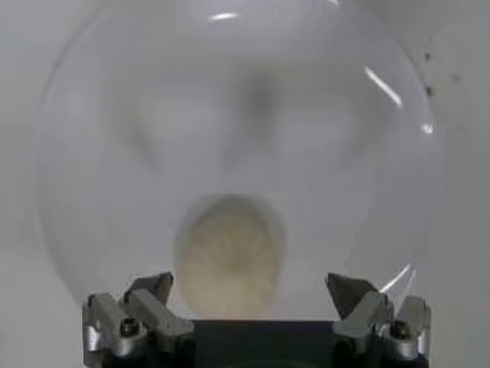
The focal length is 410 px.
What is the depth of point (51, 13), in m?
0.316
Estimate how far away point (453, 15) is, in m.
0.348
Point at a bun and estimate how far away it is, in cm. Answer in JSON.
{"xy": [227, 253], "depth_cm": 32.3}
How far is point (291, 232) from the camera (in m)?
0.332
